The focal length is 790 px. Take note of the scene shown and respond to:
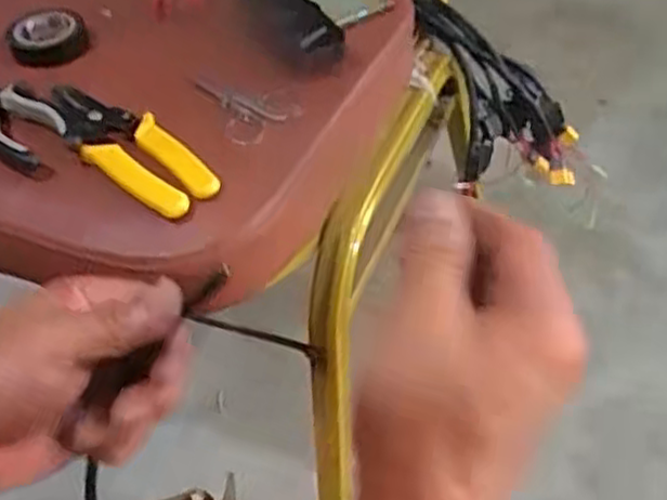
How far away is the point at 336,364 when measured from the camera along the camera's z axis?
2.056 ft

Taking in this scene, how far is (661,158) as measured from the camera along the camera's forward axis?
42.70 inches

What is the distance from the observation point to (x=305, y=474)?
87.2 centimetres

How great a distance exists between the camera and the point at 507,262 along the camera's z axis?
301 millimetres

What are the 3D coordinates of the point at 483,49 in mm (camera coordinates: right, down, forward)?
(137, -184, 701)

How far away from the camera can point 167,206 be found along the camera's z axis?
49.6 centimetres

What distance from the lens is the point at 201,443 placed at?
0.933 m

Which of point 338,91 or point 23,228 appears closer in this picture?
point 23,228

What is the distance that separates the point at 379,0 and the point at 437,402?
0.452 m

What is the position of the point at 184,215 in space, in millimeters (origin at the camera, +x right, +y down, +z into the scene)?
(-90, -22, 496)

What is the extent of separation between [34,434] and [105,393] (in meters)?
0.040

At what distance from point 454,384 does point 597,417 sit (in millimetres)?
618

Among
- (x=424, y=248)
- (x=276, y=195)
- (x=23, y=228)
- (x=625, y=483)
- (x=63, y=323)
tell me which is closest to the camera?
(x=424, y=248)

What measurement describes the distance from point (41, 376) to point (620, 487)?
2.060 feet

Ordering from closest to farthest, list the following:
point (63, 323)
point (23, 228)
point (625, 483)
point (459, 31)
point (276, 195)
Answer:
point (63, 323)
point (23, 228)
point (276, 195)
point (459, 31)
point (625, 483)

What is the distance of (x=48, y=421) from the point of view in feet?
1.227

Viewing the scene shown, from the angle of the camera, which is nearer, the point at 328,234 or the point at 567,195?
the point at 328,234

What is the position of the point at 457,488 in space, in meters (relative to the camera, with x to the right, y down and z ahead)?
(0.040, 0.076, 0.256)

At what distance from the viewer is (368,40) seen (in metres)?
0.638

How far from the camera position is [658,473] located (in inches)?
31.06

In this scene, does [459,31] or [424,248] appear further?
[459,31]

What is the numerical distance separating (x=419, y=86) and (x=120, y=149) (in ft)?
0.911

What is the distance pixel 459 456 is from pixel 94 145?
1.164ft
